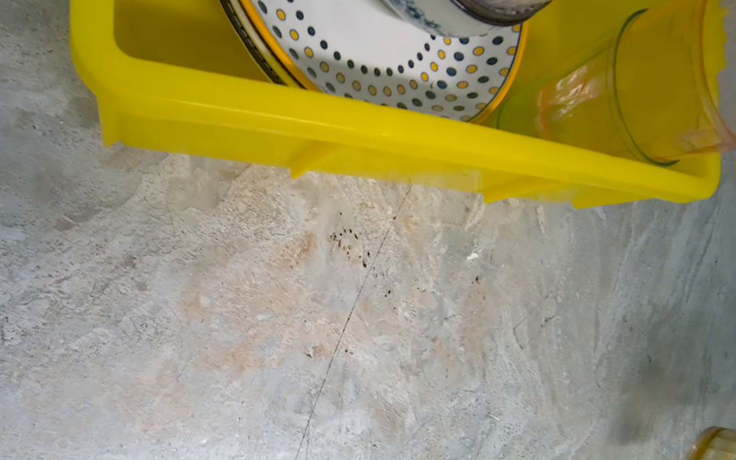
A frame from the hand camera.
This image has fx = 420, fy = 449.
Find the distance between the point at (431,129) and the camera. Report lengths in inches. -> 7.4 inches
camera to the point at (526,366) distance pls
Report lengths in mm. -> 358 millimetres
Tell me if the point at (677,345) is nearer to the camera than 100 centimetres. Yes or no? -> yes
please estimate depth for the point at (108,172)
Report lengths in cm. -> 20.0 centimetres
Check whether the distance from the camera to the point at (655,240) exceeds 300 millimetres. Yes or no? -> yes
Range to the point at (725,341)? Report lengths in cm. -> 53.0 centimetres
